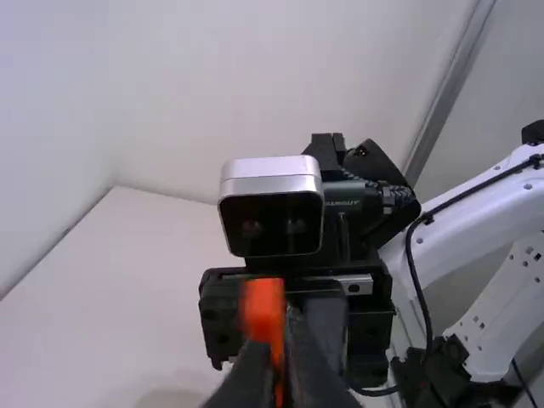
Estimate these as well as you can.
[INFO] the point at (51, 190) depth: 669 millimeters.
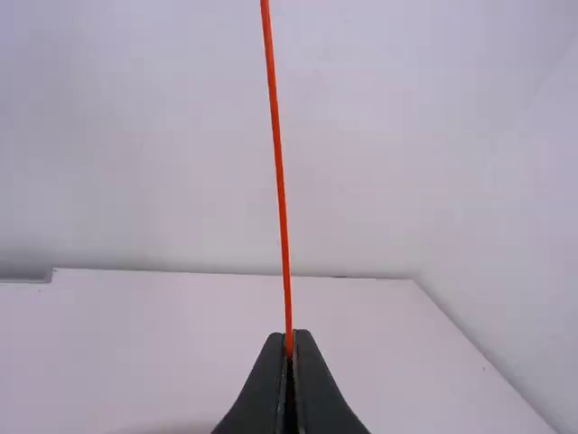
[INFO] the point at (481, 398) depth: 612 millimeters.
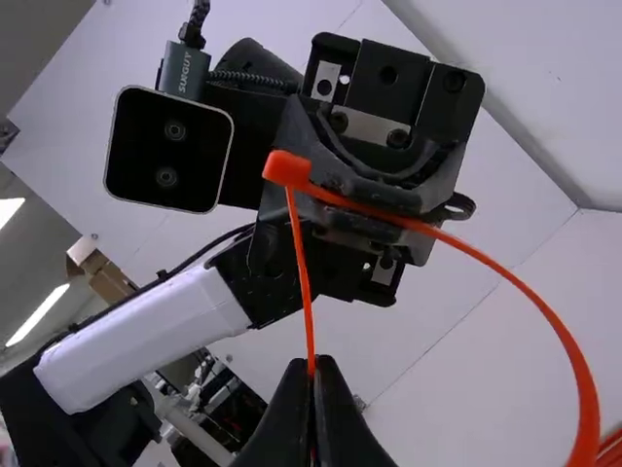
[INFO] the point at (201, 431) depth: 1133 millimeters.
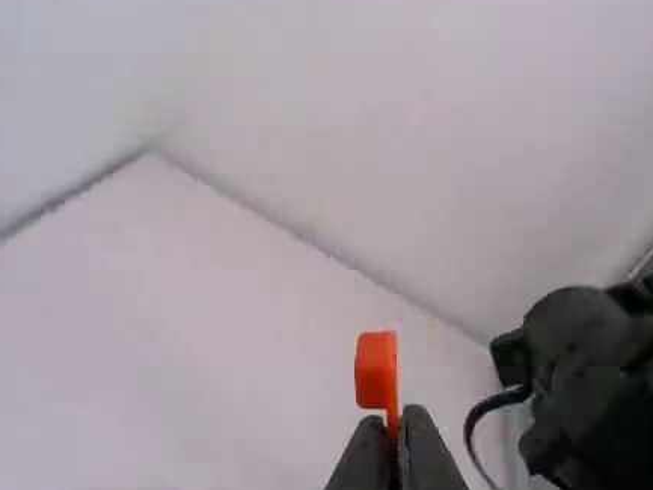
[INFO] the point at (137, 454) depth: 553 millimeters.
